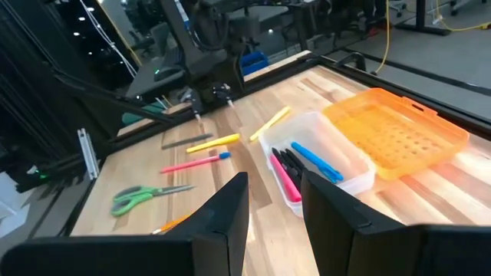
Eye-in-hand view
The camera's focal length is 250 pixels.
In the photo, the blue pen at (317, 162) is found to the right of the gripper.
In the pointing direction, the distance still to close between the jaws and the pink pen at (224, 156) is 39.4cm.
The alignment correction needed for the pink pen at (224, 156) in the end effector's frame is 6.8cm to the left and 17.1cm down.
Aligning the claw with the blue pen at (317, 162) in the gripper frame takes 9.9cm to the right and 12.4cm down.
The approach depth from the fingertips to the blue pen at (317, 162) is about 26.9cm.
